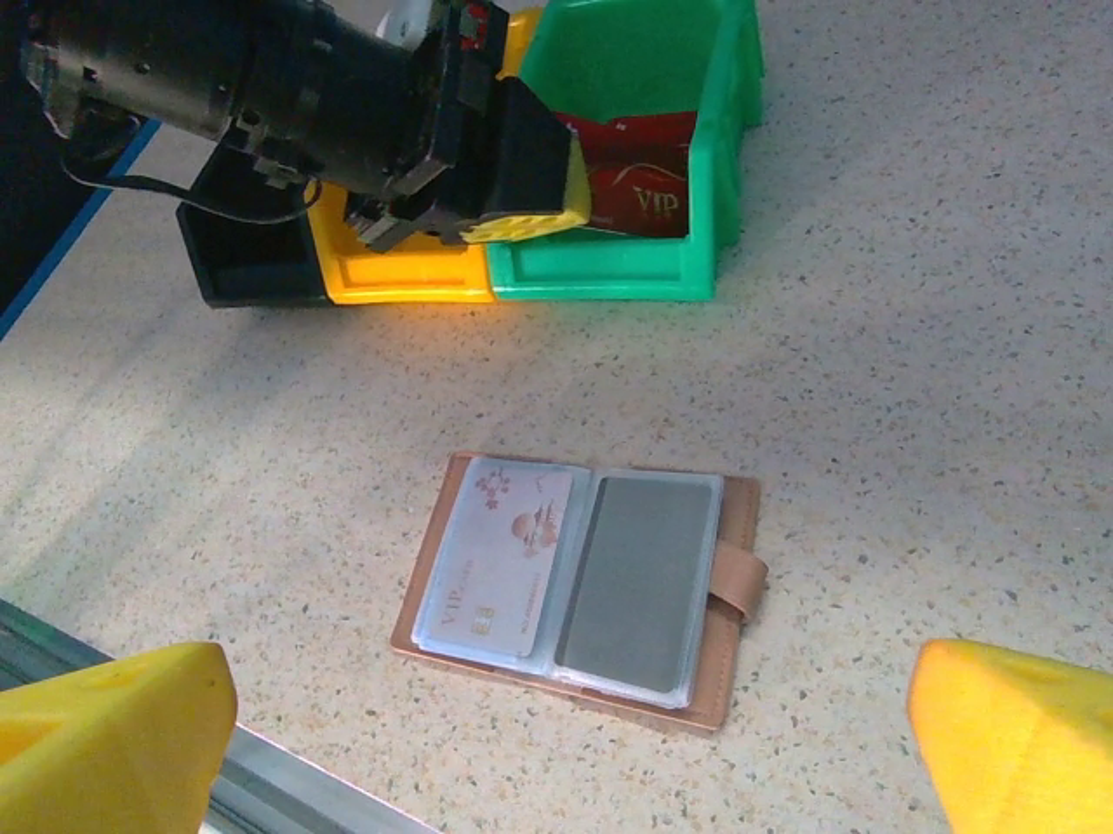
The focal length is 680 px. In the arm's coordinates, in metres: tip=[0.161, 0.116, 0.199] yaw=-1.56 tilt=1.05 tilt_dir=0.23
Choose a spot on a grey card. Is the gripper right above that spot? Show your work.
Grey card: pixel (640, 584)
Where the gripper would land: (759, 772)
Gap right in the image ≈ -0.036 m
Gap up in the image ≈ 0.070 m
Image right, in the arm's axes = (cos(yaw), sin(yaw)) = (cos(-1.56), sin(-1.56)) = (0.011, -1.000)
Image up, in the arm's axes = (-sin(yaw), cos(yaw)) = (1.000, 0.011)
Move = gap right × image right + gap up × image up = -0.036 × (0.011, -1.000) + 0.070 × (1.000, 0.011) = (0.070, 0.037) m
New position = tip + move = (0.161, 0.116) + (0.070, 0.037) = (0.231, 0.153) m
Length of the move = √(0.070² + 0.037²) = 0.079 m
Lined up (within 0.02 m)? 0.079 ≥ 0.02, so no
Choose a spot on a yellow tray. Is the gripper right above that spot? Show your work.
Yellow tray: pixel (409, 273)
Where the gripper would land: (759, 772)
Gap right in the image ≈ -0.151 m
Gap up in the image ≈ 0.260 m
Image right, in the arm's axes = (cos(yaw), sin(yaw)) = (cos(-1.56), sin(-1.56)) = (0.011, -1.000)
Image up, in the arm's axes = (-sin(yaw), cos(yaw)) = (1.000, 0.011)
Move = gap right × image right + gap up × image up = -0.151 × (0.011, -1.000) + 0.260 × (1.000, 0.011) = (0.258, 0.154) m
New position = tip + move = (0.161, 0.116) + (0.258, 0.154) = (0.419, 0.270) m
Length of the move = √(0.258² + 0.154²) = 0.300 m
Lined up (within 0.02 m)? 0.300 ≥ 0.02, so no
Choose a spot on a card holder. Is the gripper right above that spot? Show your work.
Card holder: pixel (738, 577)
Where the gripper would land: (759, 772)
Gap right in the image ≈ 0.004 m
Gap up in the image ≈ 0.068 m
Image right, in the arm's axes = (cos(yaw), sin(yaw)) = (cos(-1.56), sin(-1.56)) = (0.011, -1.000)
Image up, in the arm's axes = (-sin(yaw), cos(yaw)) = (1.000, 0.011)
Move = gap right × image right + gap up × image up = 0.004 × (0.011, -1.000) + 0.068 × (1.000, 0.011) = (0.068, -0.003) m
New position = tip + move = (0.161, 0.116) + (0.068, -0.003) = (0.229, 0.113) m
Length of the move = √(0.068² + (-0.003)²) = 0.068 m
Lined up (within 0.02 m)? 0.068 ≥ 0.02, so no
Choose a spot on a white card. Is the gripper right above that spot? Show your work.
White card: pixel (496, 556)
Where the gripper would land: (759, 772)
Gap right in the image ≈ -0.104 m
Gap up in the image ≈ 0.093 m
Image right, in the arm's axes = (cos(yaw), sin(yaw)) = (cos(-1.56), sin(-1.56)) = (0.011, -1.000)
Image up, in the arm's axes = (-sin(yaw), cos(yaw)) = (1.000, 0.011)
Move = gap right × image right + gap up × image up = -0.104 × (0.011, -1.000) + 0.093 × (1.000, 0.011) = (0.092, 0.105) m
New position = tip + move = (0.161, 0.116) + (0.092, 0.105) = (0.253, 0.221) m
Length of the move = √(0.092² + 0.105²) = 0.140 m
Lined up (within 0.02 m)? 0.140 ≥ 0.02, so no
